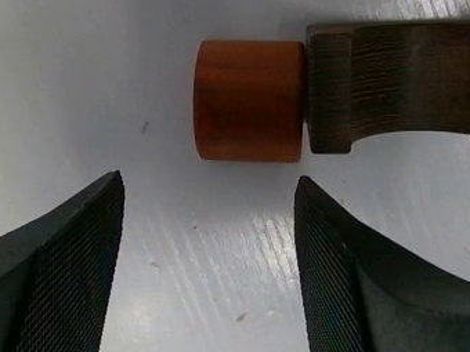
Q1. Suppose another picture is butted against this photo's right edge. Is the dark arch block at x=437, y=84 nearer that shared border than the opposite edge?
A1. yes

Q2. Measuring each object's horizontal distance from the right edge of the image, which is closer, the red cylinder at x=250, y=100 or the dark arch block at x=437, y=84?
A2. the dark arch block

